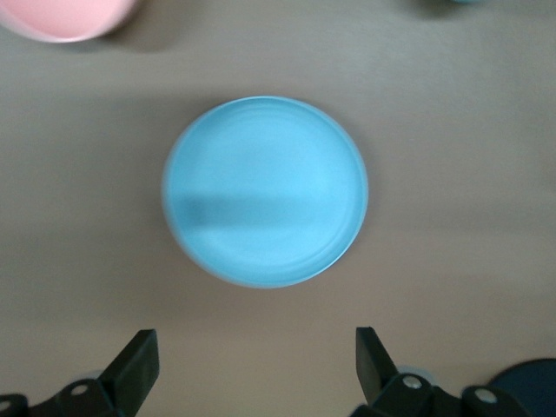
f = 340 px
[request] How far is pixel x=328, y=192 from where the picture was taken? Use a full sentence.
[reply] By my estimate, pixel x=328, y=192 is 35.4 centimeters from the camera.
[request] Distance from pixel x=239, y=78 to pixel x=215, y=178? Use a full sentence.
[reply] Pixel x=239, y=78 lies at a distance from pixel x=215, y=178 of about 10.3 centimeters.
[request] Camera distance of pixel x=49, y=22? Use a full sentence.
[reply] The range from the camera to pixel x=49, y=22 is 29.3 centimeters.
